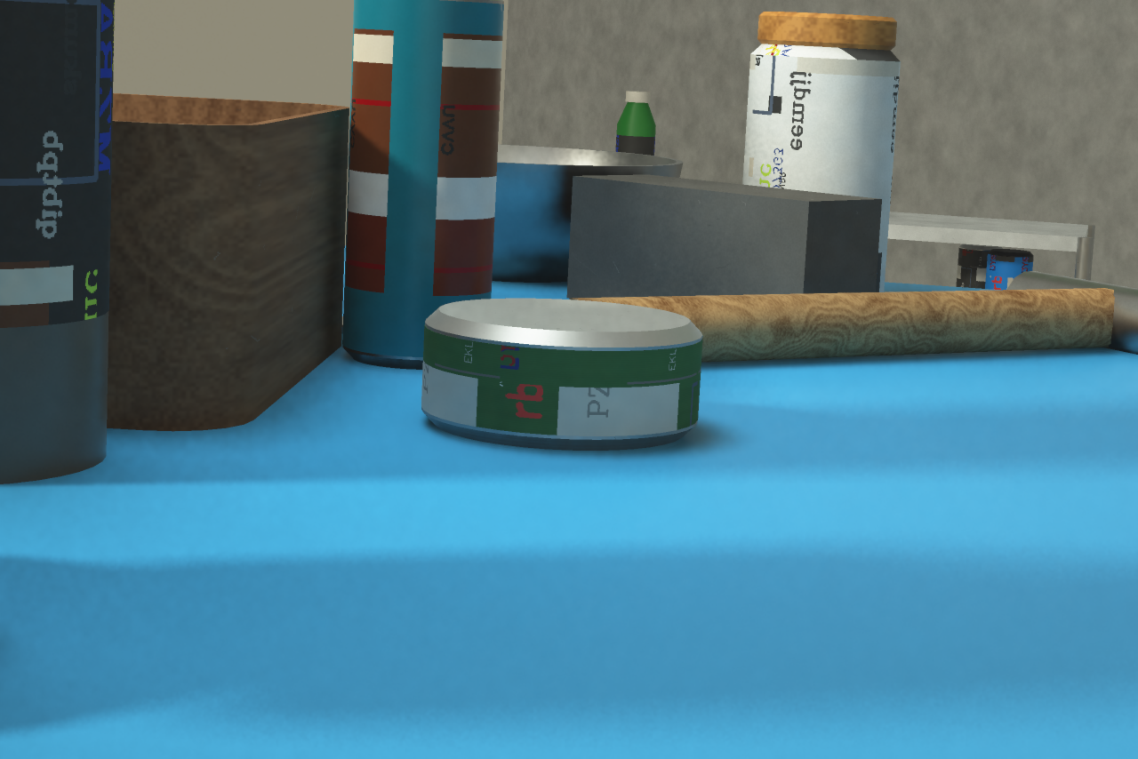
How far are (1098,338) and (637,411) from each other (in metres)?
0.338

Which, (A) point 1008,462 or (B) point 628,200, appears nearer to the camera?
(A) point 1008,462

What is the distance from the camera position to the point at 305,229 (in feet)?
2.416

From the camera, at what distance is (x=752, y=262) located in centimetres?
94.0

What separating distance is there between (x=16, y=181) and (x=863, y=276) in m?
0.483

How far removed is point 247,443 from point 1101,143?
3689 millimetres

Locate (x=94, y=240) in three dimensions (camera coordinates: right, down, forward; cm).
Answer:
(-12.4, -3.6, 57.5)

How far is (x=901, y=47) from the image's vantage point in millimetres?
4608

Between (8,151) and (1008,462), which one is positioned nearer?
(8,151)

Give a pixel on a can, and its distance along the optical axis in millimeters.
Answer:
(561,373), 635 millimeters

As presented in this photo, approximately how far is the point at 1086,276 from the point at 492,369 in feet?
6.397

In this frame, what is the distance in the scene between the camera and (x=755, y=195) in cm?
93.6

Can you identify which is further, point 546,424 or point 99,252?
point 546,424

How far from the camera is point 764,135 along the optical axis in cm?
101.7

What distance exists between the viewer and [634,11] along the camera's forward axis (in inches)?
215.61

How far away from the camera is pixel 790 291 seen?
0.927 meters

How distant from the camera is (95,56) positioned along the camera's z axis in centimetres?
56.7

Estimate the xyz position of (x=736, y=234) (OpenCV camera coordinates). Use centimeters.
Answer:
(7.2, -6.2, 94.4)
